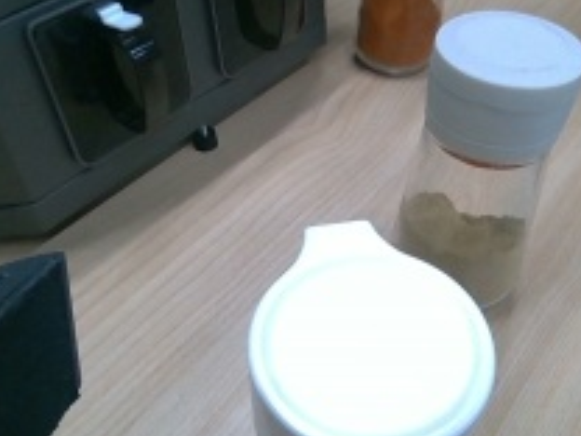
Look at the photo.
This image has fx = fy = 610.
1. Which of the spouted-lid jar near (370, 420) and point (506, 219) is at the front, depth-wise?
spouted-lid jar near (370, 420)
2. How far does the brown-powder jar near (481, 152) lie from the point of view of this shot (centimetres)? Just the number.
24.8
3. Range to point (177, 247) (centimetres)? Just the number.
35.6
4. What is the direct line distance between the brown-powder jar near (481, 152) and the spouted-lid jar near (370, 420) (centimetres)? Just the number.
13.9
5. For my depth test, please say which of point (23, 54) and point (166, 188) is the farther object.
point (166, 188)
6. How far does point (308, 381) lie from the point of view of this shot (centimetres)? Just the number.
15.7
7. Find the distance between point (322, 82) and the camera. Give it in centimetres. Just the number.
48.2
